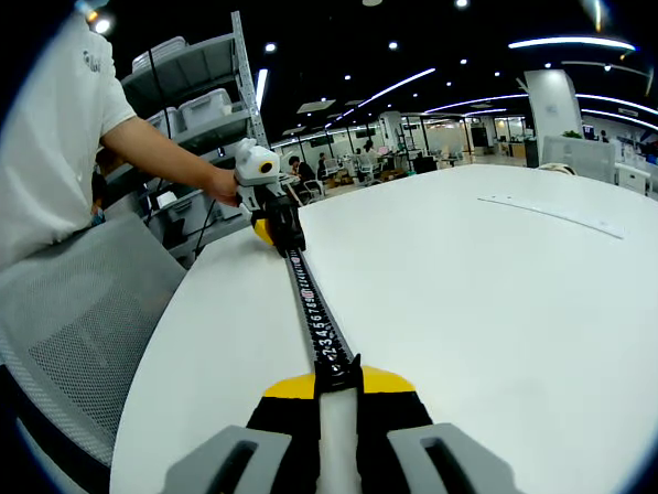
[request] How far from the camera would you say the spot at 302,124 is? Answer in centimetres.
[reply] It's 550.0 centimetres away.
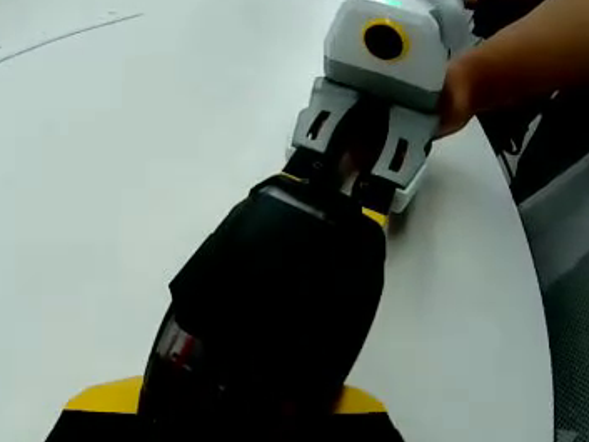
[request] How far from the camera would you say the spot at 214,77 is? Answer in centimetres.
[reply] It's 32.2 centimetres away.
